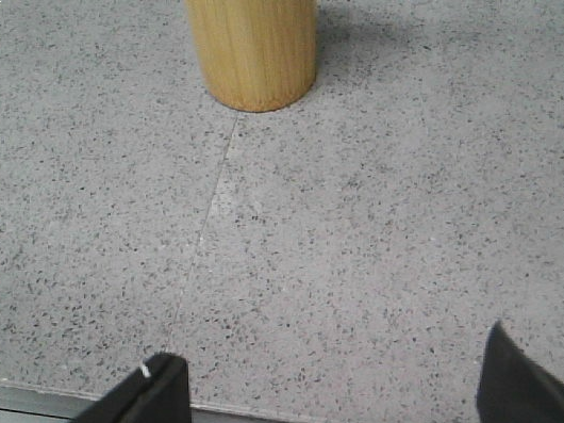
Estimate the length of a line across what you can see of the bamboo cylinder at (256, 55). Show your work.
True span ~ 7.5 cm
Opposite edges: (198, 55), (315, 55)
Span in pixels = 315 - 198 = 117 px
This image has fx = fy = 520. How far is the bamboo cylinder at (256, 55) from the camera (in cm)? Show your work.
Depth = focal length * true span / span in pixels = 520 * 7.5 / 117 = 33.3 cm
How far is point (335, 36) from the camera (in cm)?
39.4
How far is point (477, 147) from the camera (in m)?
0.34
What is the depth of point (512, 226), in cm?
30.8
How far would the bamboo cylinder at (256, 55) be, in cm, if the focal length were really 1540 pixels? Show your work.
Depth = focal length * true span / span in pixels = 1540 * 7.5 / 117 = 98.7 cm
